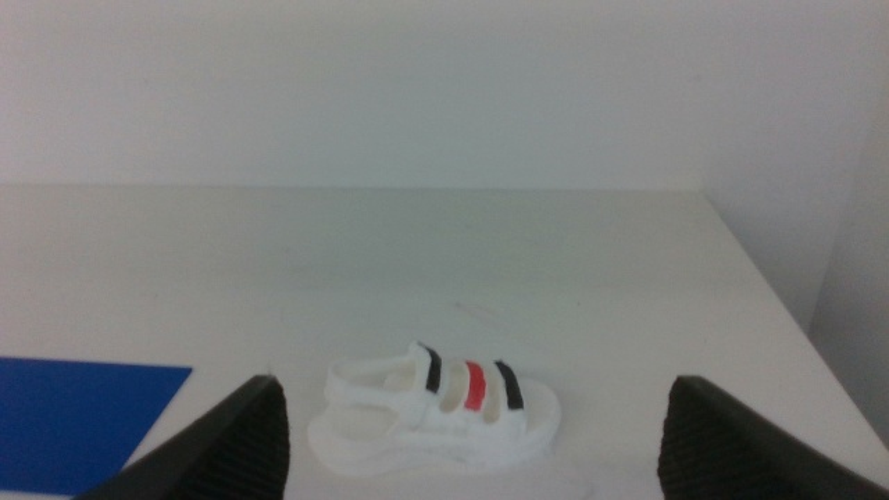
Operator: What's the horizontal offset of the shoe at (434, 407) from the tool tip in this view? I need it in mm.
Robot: 13 mm left
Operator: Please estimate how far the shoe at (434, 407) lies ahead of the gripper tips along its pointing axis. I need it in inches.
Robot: 6.6 in
